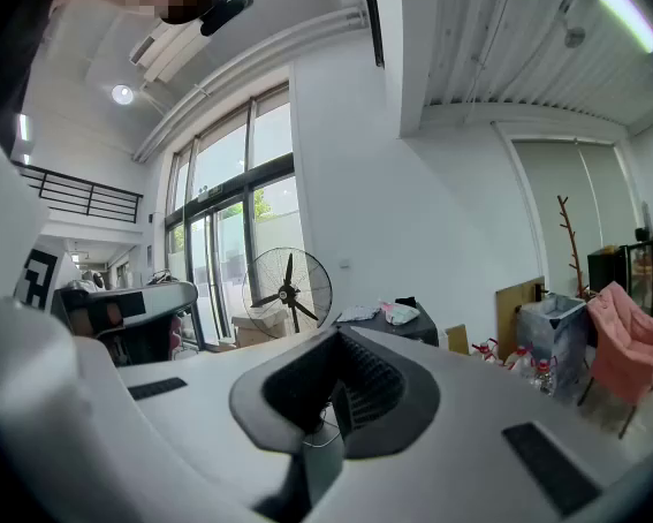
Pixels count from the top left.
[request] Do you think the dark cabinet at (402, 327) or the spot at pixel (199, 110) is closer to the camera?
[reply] dark cabinet at (402, 327)
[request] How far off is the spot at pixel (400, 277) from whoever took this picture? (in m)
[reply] 1.80
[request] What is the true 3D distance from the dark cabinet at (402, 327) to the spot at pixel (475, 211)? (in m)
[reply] 1.64
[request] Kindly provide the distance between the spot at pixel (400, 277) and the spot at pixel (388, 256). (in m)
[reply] 0.26
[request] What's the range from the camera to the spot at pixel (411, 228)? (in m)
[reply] 1.74
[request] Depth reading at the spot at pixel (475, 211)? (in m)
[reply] 1.52
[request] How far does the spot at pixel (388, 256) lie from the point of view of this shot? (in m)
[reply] 1.83
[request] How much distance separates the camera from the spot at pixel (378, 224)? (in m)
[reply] 1.85
